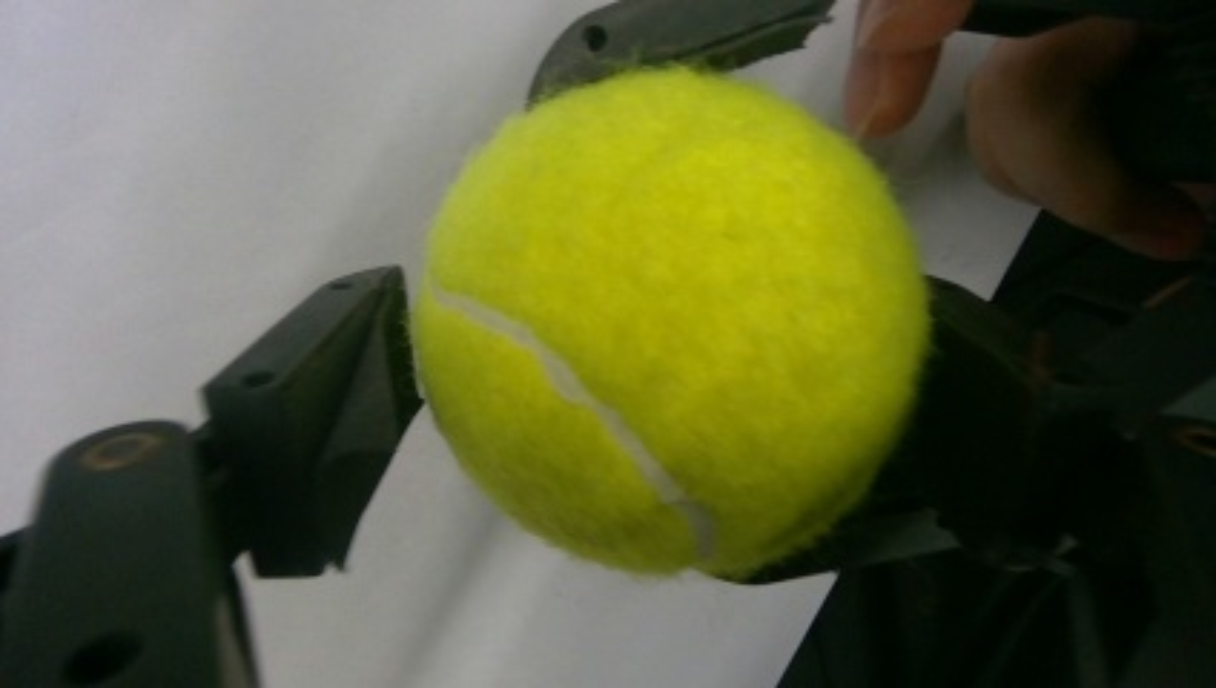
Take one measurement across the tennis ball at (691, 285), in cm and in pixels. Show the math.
True size ~ 6.3 cm
Edge pixels: (542, 534), (796, 111)
Size in the image = sqrt((796 - 542)**2 + (534 - 111)**2) = 493 px
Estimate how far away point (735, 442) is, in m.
0.070
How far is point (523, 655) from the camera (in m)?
0.179
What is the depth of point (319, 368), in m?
0.077
